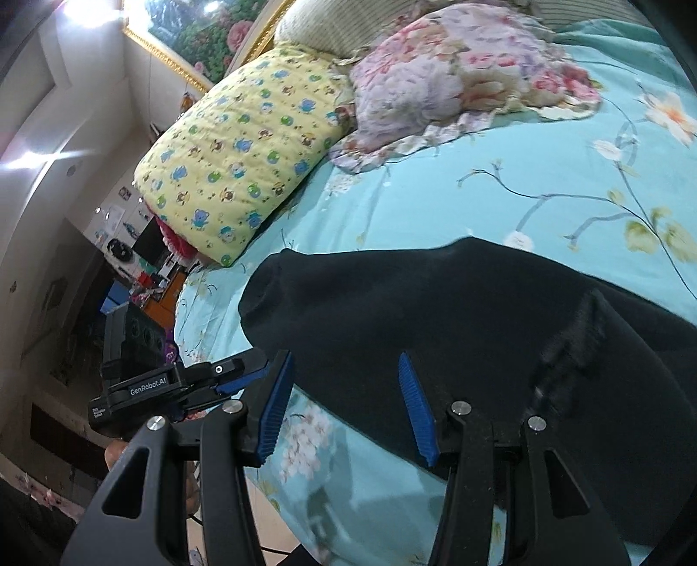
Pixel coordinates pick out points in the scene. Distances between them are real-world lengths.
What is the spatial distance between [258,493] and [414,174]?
426 millimetres

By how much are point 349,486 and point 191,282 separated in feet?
1.603

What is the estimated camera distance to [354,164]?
441 millimetres

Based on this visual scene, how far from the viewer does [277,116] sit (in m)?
0.445

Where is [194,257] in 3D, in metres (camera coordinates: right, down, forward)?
(-0.322, -0.063, 0.501)

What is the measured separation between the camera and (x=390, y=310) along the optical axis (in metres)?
0.218

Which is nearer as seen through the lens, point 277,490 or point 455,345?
point 455,345

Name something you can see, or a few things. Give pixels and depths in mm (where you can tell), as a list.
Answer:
- yellow cartoon-print pillow (235, 165): 441 mm
- pants (435, 314): 190 mm
- gold-framed painting (196, 34)
- pink floral pillow (453, 82): 271 mm

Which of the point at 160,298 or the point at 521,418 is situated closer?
the point at 521,418

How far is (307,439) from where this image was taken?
21.3 cm

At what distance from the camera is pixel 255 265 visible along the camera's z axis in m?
0.463

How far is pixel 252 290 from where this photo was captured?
348 millimetres

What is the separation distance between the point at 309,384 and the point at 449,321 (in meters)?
0.135

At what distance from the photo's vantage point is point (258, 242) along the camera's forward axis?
1.642 feet

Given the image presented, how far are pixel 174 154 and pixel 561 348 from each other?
655 millimetres

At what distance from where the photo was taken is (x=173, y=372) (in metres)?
0.153

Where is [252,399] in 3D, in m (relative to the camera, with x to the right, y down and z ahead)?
(-0.032, 0.038, 0.082)

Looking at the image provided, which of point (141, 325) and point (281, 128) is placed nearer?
point (141, 325)
